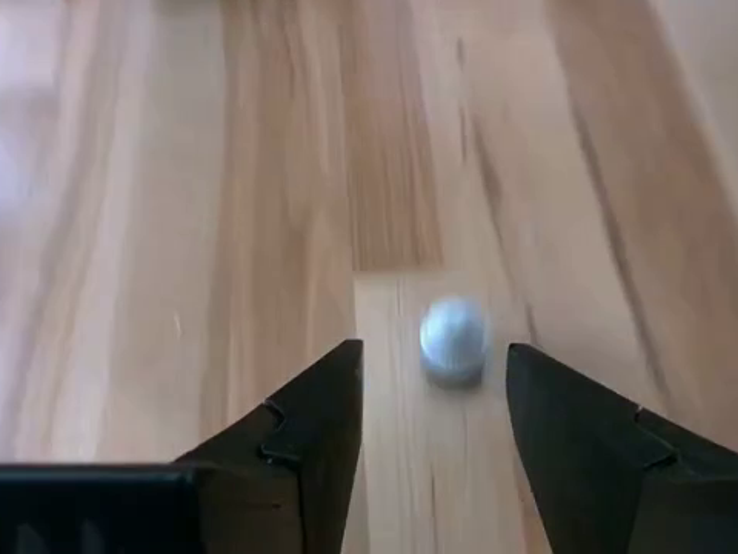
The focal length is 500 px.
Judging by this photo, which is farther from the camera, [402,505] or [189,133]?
[189,133]

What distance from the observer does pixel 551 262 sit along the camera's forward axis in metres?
0.17

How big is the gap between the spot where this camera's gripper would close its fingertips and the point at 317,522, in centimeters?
4.9

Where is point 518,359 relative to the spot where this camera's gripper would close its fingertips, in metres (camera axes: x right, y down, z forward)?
(0.013, -0.004, -0.012)

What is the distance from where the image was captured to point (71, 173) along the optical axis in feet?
0.70

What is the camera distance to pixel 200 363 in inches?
6.81

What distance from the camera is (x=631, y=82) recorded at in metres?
0.19

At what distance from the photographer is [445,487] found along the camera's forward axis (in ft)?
0.48

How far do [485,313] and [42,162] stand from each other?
7.64 inches

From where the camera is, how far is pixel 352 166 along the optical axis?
0.19 meters

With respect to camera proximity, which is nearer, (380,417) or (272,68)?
(380,417)

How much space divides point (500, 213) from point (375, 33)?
4.00 inches

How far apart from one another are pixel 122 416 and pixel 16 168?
12.3 cm

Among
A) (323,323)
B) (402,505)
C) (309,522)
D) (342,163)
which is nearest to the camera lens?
(309,522)

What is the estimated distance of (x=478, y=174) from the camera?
0.18 meters

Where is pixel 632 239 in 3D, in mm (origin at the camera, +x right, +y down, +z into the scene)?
(89, -13, 163)

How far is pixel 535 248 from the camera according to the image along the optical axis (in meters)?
0.17

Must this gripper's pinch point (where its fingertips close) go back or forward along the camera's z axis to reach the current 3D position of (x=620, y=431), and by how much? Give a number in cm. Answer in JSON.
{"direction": "back", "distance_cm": 4.3}

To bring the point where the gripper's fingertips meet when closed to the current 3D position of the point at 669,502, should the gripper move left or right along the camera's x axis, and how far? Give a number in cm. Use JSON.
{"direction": "right", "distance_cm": 1.7}

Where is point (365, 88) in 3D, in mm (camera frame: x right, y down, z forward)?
(-1, -77, 205)

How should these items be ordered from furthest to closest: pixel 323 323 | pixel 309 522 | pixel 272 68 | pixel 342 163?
pixel 272 68 > pixel 342 163 > pixel 323 323 > pixel 309 522

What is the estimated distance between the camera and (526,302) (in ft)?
0.53

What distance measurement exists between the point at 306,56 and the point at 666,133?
148mm

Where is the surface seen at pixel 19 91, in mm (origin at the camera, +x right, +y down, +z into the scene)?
(-159, -84, 235)

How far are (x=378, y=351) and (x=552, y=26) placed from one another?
0.498 feet

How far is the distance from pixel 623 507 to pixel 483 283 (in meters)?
0.11
